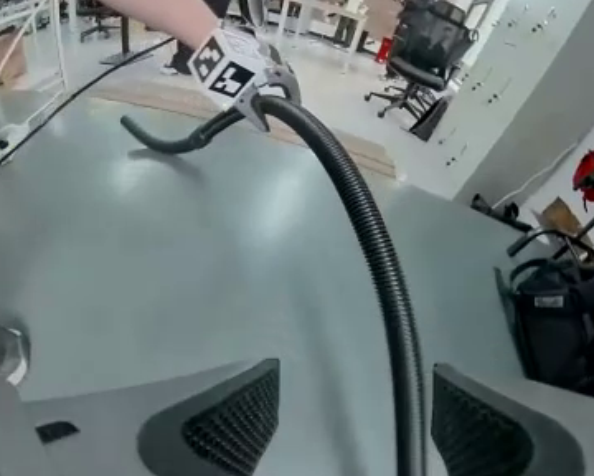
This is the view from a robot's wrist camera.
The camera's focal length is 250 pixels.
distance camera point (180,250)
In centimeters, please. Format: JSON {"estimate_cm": 49}
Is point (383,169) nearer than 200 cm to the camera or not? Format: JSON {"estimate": true}
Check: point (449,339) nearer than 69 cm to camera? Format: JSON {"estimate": true}
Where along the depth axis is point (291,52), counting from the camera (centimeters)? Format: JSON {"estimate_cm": 315}
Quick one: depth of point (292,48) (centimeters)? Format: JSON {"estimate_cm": 332}
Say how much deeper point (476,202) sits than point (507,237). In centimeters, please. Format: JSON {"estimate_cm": 15}
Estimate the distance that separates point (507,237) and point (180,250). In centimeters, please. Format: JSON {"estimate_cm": 104}
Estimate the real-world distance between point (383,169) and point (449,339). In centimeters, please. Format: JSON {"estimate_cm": 78}
